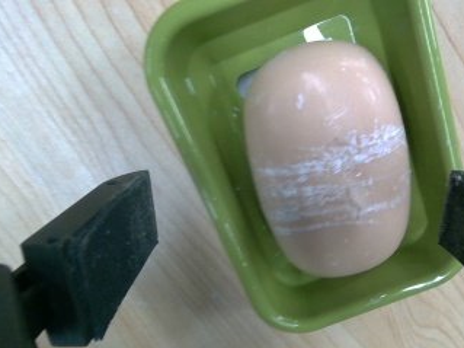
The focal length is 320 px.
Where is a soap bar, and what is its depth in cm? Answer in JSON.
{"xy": [325, 130], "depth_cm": 10.4}
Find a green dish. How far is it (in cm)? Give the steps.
Position in the image: (216, 38)
Opposite edges: (193, 176), (451, 122)
Size in pixels = sqrt((451 - 193)**2 + (176 - 122)**2) = 264 px
Real size ~ 9.4 cm
Distance from the camera = focal length * real size / size in pixels = 320 * 9.4 / 264 = 11.4 cm
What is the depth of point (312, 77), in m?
0.103
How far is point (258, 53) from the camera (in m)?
0.125
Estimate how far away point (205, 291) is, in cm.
16.2
